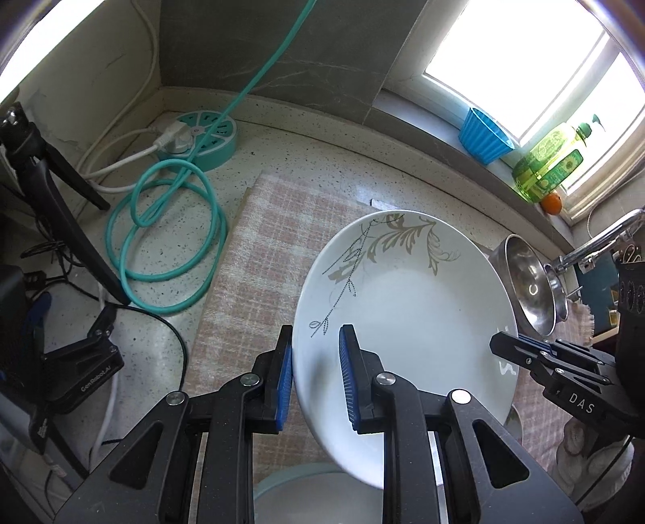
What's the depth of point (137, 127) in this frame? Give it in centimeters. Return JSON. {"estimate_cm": 25.6}
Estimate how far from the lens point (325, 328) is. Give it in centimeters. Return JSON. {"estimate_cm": 13.1}
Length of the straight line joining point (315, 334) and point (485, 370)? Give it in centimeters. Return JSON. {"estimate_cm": 14.4}
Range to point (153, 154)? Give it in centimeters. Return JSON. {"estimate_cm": 26.3}
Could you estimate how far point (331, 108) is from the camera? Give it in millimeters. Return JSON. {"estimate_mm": 318}
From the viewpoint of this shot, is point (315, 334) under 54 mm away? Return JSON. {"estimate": false}
